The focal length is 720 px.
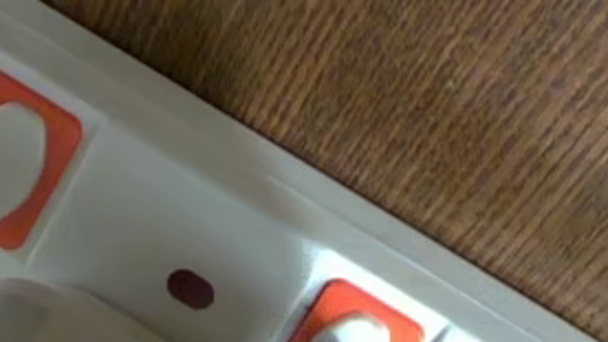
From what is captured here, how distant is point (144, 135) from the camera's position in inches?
3.64

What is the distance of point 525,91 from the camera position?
9.4cm

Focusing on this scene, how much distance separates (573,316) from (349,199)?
0.128 ft

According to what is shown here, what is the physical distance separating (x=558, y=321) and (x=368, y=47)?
0.048 m

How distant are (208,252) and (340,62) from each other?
31 mm

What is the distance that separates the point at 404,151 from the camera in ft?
0.336

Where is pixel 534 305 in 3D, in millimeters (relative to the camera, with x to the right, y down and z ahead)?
(34, 19, 104)

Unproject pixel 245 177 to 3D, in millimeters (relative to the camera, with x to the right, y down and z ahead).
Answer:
(-8, 1, 96)

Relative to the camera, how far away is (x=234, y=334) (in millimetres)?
99

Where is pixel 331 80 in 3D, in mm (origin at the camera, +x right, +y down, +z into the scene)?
(4, -13, 101)

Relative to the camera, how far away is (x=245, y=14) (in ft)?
0.327

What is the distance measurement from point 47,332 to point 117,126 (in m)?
0.026

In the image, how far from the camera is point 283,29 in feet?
0.325

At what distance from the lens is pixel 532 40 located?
0.298ft

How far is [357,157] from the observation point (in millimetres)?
104

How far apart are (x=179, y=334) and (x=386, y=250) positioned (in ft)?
0.101

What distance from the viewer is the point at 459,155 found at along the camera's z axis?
0.101m
